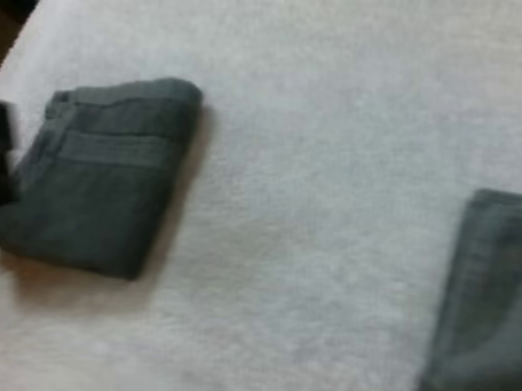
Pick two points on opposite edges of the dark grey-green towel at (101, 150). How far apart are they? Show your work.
Physical size ≈ 15.3 cm
Edge pixels: (57, 263), (127, 84)
Apparent size = √((127 - 57)² + (263 - 84)²) = 192 px
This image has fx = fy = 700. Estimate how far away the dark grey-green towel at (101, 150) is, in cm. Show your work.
Depth = focal length · physical size / apparent size = 700 · 15.3 / 192 = 55.8 cm
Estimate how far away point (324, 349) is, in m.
0.46
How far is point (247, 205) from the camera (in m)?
0.52
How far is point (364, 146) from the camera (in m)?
0.50
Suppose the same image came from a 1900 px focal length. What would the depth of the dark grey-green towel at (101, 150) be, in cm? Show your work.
Depth = focal length · physical size / apparent size = 1900 · 15.3 / 192 = 151.4 cm
